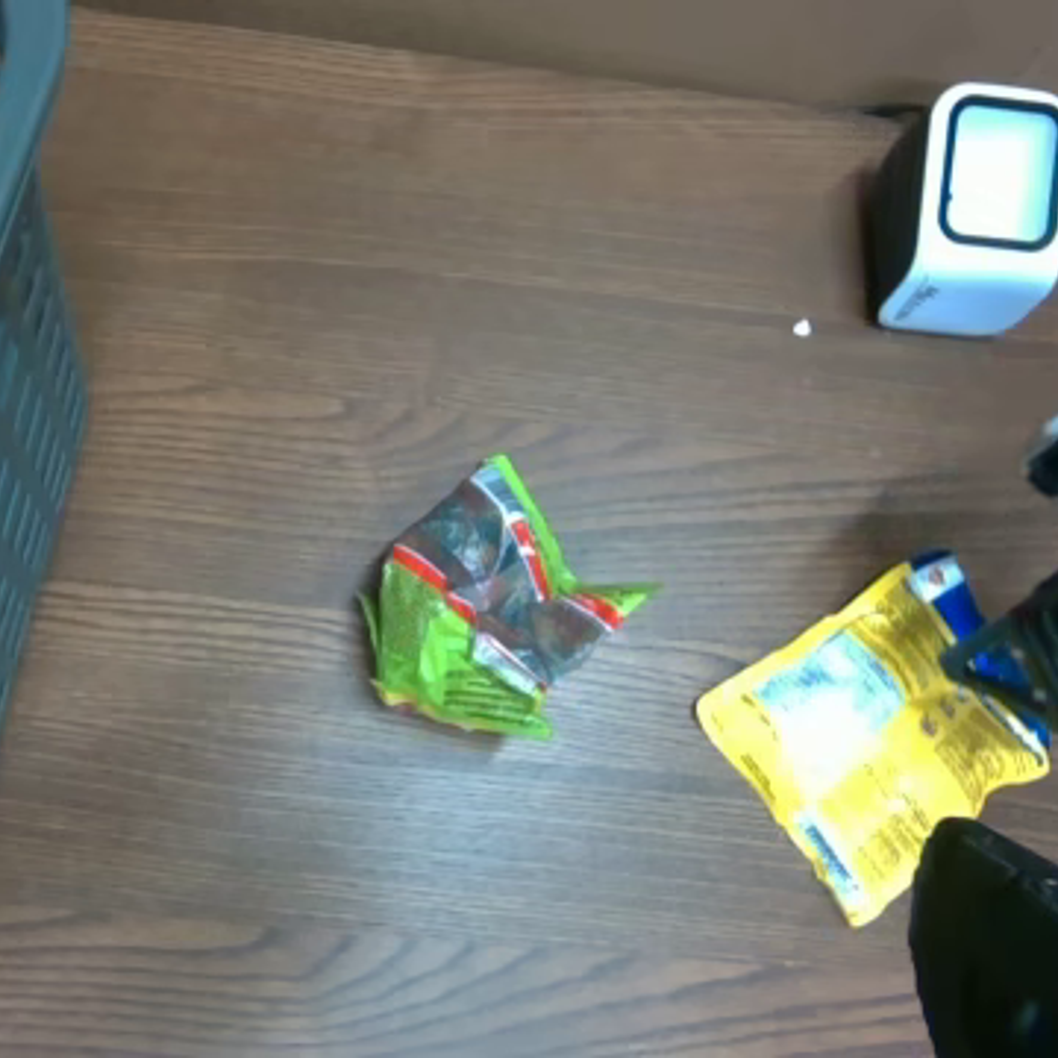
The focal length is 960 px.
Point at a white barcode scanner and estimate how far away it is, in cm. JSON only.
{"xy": [971, 192], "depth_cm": 54.5}
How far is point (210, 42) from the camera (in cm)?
61.7
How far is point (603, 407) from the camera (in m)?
0.57
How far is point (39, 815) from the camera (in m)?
0.48
